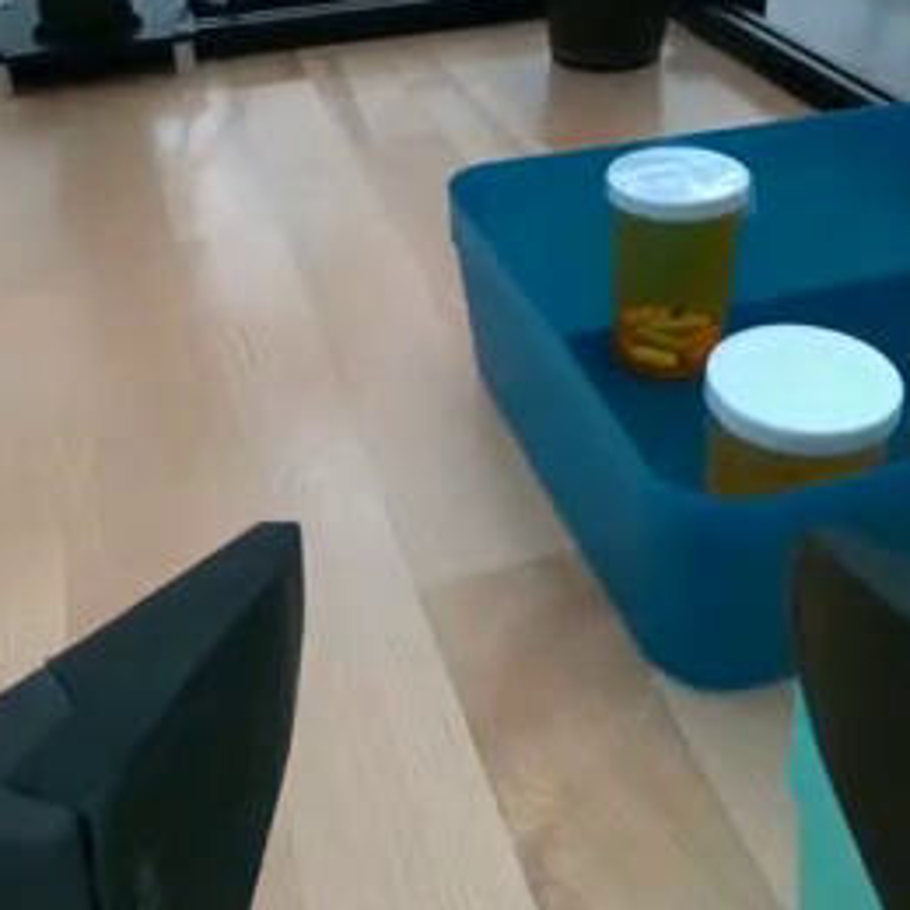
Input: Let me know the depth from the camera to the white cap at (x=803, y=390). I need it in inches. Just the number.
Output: 10.1
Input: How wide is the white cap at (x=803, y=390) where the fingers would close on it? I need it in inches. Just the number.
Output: 1.7
